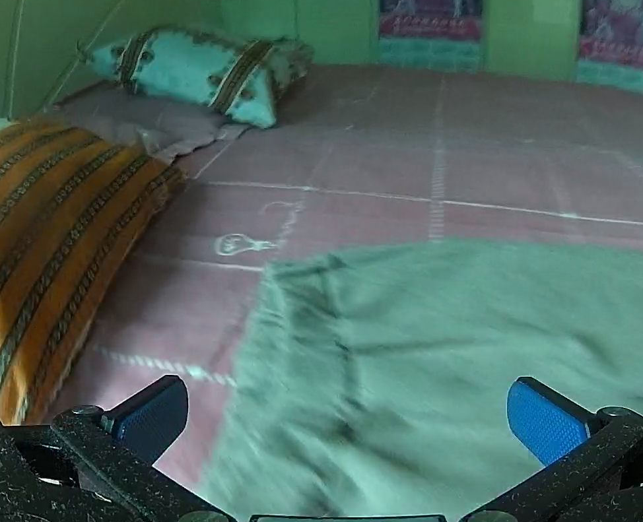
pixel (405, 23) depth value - 1598 mm.
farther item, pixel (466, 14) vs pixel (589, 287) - Pixel (466, 14).
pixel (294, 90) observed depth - 950 mm.
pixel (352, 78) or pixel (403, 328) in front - Pixel (403, 328).
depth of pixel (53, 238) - 348 mm.
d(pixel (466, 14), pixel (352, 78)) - 804 mm.
